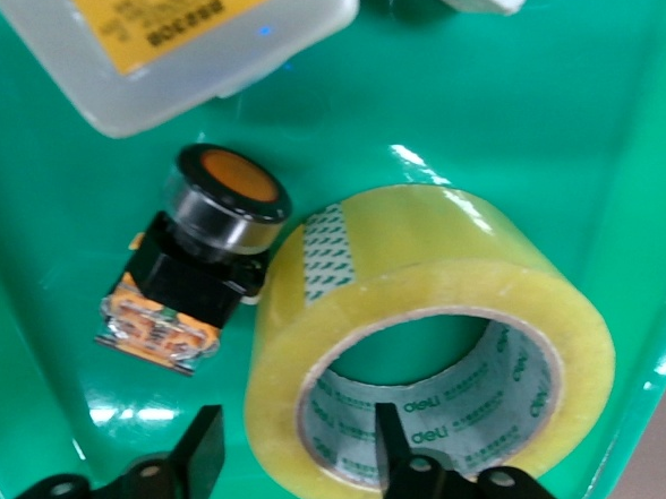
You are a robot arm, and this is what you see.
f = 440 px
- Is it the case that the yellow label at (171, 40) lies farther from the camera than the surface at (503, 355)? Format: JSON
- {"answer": false}
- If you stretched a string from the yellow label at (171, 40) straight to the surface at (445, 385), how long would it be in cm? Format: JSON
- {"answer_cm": 16.1}
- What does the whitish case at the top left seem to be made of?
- Translucent plastic
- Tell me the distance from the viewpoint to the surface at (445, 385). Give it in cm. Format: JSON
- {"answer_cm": 18.3}
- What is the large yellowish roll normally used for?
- Sealing boxes or packages
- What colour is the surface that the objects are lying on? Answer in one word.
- Green
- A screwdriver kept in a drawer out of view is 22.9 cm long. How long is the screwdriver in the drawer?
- The screwdriver is 22.9 cm long.
